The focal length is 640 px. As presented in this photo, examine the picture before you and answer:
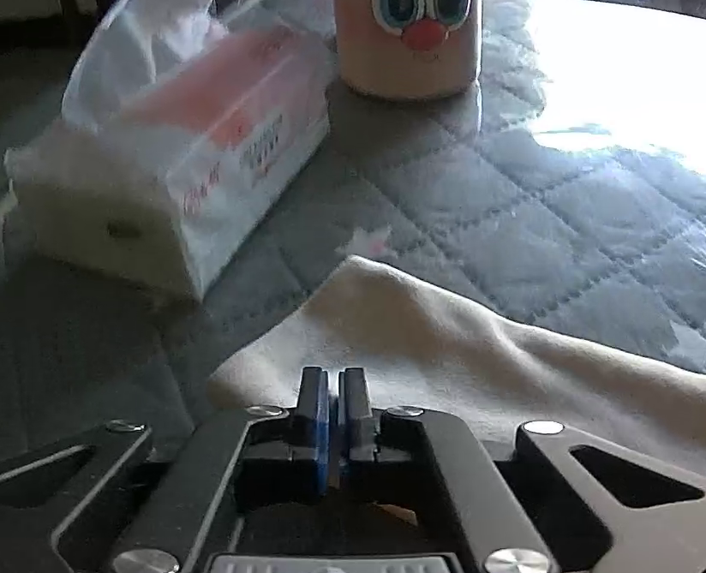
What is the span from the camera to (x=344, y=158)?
0.963ft

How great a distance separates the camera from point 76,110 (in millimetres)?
195

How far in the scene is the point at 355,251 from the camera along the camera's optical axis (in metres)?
0.243

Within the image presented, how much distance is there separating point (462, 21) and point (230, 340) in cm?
19.9

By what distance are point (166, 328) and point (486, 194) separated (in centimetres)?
14.1

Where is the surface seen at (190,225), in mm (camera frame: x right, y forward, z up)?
(-54, 209, 20)

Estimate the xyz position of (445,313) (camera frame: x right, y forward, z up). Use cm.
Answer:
(2.8, 19.4, -0.8)

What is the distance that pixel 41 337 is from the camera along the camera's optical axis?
217 millimetres

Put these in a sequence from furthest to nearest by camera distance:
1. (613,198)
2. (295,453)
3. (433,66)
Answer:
(433,66) > (613,198) > (295,453)

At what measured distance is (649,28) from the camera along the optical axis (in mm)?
413

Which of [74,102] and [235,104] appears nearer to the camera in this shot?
[74,102]

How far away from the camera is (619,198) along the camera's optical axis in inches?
10.21

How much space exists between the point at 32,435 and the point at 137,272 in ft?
0.243

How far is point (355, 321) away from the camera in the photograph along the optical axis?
7.84 inches

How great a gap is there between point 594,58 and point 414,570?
0.382m

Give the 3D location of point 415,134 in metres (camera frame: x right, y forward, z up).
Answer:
(0.031, 0.306, 0.074)

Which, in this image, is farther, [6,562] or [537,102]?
[537,102]

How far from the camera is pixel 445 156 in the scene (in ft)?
0.953

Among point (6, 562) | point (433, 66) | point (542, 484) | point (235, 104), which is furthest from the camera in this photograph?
point (433, 66)

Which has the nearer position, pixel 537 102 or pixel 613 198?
pixel 613 198

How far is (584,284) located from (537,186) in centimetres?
6.3

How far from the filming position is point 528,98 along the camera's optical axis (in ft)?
1.084

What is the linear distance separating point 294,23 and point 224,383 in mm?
340
